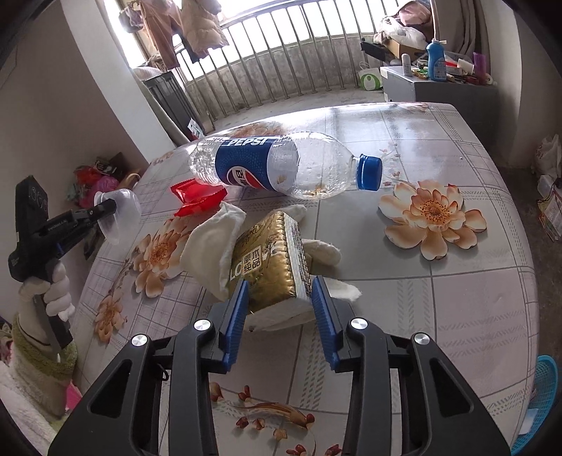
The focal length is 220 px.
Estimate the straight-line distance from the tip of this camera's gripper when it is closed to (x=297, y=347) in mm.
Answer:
48

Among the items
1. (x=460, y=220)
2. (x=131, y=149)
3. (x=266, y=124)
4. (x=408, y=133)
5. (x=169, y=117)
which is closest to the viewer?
(x=460, y=220)

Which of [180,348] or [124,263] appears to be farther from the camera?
[124,263]

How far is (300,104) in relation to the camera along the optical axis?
174.3 cm

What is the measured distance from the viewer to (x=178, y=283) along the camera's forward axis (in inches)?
8.27

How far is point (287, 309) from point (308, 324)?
0.038m

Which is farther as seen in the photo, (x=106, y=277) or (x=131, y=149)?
(x=131, y=149)

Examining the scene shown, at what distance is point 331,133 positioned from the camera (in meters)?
0.293

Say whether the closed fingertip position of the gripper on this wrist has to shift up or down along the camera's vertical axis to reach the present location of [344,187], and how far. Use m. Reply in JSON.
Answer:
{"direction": "up", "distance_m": 0.076}

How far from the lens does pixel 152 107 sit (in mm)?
1076

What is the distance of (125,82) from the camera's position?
2.637ft

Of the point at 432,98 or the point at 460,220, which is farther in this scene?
the point at 432,98

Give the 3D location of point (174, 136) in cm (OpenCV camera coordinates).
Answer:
(-72.0, -66.2, 127.1)

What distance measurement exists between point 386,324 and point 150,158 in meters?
1.390

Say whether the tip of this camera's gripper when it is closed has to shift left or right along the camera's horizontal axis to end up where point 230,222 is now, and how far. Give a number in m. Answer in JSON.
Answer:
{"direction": "left", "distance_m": 0.035}

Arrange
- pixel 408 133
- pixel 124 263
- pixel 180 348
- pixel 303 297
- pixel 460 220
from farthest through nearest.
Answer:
pixel 124 263, pixel 408 133, pixel 460 220, pixel 303 297, pixel 180 348

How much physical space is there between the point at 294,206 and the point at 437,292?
0.489 ft

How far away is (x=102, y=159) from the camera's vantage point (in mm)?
1019

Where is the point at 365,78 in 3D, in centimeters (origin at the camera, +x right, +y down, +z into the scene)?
(81.9, -146.3, 154.8)

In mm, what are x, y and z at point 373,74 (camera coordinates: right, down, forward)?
(896, -1485, 1488)

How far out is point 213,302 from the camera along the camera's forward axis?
0.184m

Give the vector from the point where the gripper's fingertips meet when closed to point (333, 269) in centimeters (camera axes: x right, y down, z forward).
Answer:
(4.2, -0.6, 3.8)

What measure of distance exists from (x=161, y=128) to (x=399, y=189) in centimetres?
147.5

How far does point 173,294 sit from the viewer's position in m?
0.204

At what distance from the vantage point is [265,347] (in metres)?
0.144

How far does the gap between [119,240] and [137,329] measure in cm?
14.1

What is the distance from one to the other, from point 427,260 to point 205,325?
0.530ft
